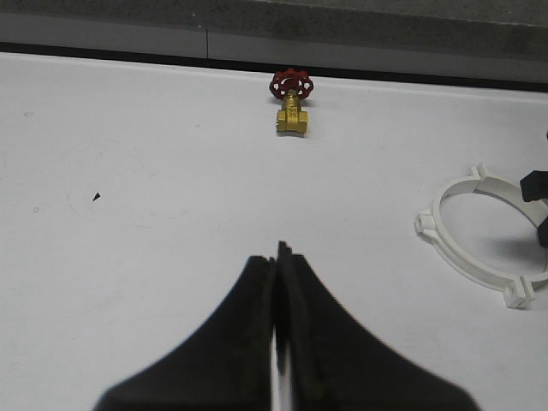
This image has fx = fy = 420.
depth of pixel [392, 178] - 44.9 cm
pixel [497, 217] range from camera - 42.5 cm
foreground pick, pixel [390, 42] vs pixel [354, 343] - pixel [354, 343]
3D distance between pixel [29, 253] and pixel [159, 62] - 30.1 cm
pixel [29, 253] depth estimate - 35.1 cm
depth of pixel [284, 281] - 10.6 cm
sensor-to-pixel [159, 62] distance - 55.3 cm
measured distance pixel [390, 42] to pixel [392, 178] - 18.8 cm
